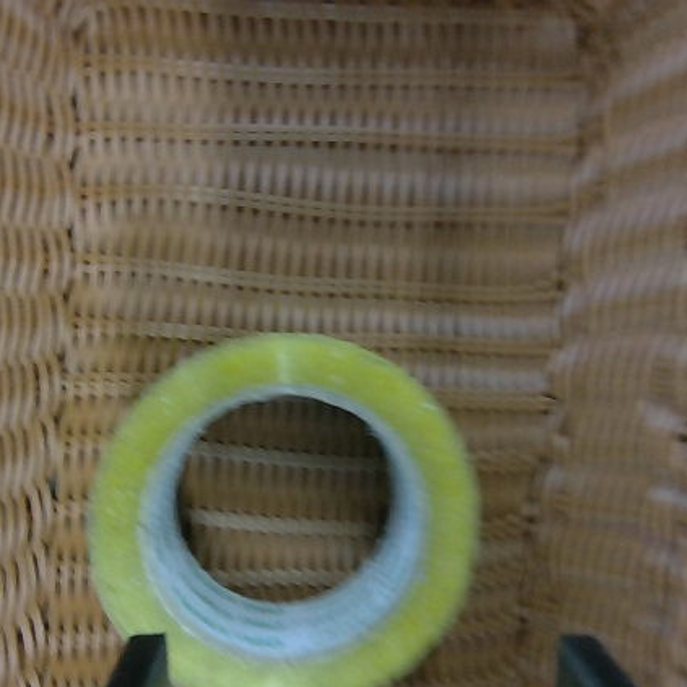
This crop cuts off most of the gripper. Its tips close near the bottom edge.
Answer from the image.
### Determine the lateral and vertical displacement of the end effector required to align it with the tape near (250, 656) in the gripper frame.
It's 0.028 metres to the left and 0.033 metres down.

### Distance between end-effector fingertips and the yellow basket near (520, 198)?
Estimated at 0.191 metres.

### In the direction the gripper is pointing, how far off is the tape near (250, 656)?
0.071 metres along the approach axis.

